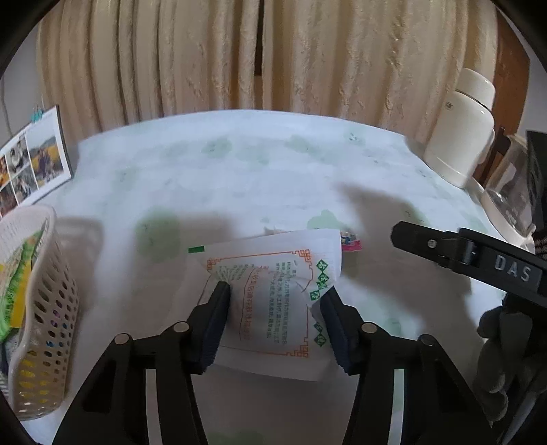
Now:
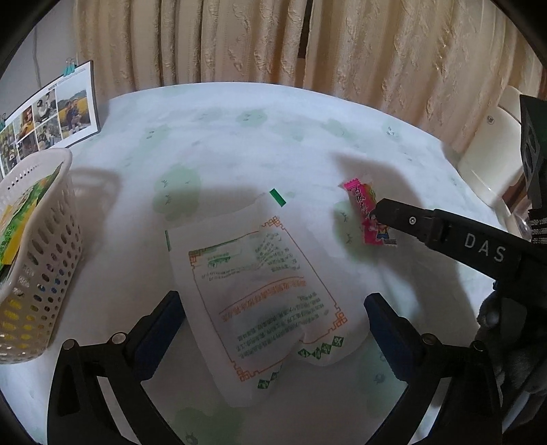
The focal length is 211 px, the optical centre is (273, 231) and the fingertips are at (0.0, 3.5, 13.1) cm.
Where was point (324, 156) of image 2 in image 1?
[291, 176]
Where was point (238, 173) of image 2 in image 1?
[213, 206]
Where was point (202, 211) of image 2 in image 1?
[184, 249]
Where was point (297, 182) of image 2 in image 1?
[269, 206]
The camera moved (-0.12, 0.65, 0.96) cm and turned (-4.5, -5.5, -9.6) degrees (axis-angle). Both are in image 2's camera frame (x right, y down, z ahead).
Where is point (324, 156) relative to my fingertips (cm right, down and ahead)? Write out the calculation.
Match in image 1: (291, 176)
Lens distortion: small
Without the rotation = (291, 176) rotated by (4.5, 5.5, 9.6) degrees = (323, 163)
Disparity in y = 163 - 156 = 7 px, too small to triangulate
Depth by eye ≈ 21.8 cm
Right of the camera ≈ 5.6 cm
Down from the camera ≈ -8.3 cm
From the fingertips = (right, down, depth) - fingertips = (5.6, -8.3, 21.8) - (0.0, 3.5, 13.1) = (5.6, -11.8, 8.7) cm
Between the fingers? no
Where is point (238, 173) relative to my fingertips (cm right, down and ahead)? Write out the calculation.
Match in image 1: (213, 206)
Lens distortion: small
Without the rotation = (213, 206) rotated by (4.5, 5.5, 9.6) degrees = (240, 182)
Disparity in y = 182 - 173 = 9 px, too small to triangulate
Depth by eye ≈ 18.4 cm
Right of the camera ≈ -3.2 cm
Down from the camera ≈ -5.3 cm
From the fingertips = (right, down, depth) - fingertips = (-3.2, -5.3, 18.4) - (0.0, 3.5, 13.1) = (-3.2, -8.8, 5.3) cm
Between the fingers? no
